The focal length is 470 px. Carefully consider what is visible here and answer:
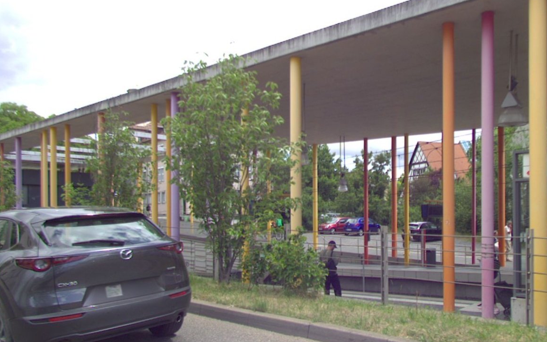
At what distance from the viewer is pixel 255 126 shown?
8.05 meters

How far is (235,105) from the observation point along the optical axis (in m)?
8.04

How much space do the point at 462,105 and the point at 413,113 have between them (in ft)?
7.37

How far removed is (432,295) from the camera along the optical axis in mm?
19353

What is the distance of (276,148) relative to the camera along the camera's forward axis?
27.2 ft

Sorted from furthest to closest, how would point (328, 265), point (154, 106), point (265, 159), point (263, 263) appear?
1. point (154, 106)
2. point (265, 159)
3. point (263, 263)
4. point (328, 265)

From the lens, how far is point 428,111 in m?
18.0

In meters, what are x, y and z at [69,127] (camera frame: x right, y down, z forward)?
(-9.77, -1.97, 24.06)

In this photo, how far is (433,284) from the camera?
19897 mm

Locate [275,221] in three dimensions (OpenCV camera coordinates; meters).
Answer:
(0.05, 0.78, 7.38)

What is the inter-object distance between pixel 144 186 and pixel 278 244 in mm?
5745

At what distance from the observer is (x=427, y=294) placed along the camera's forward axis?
791 inches

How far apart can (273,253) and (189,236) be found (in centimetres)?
311

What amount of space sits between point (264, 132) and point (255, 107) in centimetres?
45

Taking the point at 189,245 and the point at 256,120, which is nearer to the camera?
the point at 189,245

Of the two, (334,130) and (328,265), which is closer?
(328,265)

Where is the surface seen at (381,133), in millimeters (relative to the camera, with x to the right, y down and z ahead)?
(5528, -1870, 24049)

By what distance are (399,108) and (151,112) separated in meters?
9.23

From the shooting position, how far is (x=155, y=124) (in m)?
18.1

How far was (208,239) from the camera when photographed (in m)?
4.62

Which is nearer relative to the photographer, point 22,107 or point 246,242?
point 246,242

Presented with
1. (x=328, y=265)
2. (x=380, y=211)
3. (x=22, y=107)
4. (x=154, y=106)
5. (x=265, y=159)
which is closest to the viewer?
(x=328, y=265)

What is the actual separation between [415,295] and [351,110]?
8495mm
